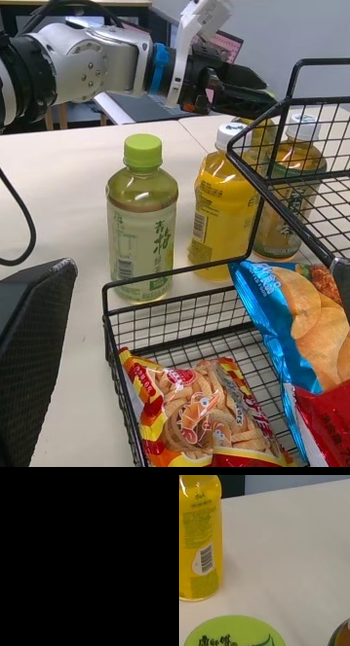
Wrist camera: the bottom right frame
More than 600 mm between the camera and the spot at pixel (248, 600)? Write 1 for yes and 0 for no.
0

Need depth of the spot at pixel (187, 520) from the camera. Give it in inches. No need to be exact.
It's roughly 11 in from the lens.

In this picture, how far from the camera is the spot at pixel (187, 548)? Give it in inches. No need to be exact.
The camera is 11 in from the spot at pixel (187, 548).

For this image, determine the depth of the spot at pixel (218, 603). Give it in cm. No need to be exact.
Close to 33 cm.

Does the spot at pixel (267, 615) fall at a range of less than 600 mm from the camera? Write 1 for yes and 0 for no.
1

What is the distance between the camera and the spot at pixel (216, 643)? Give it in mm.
Depth: 87 mm.

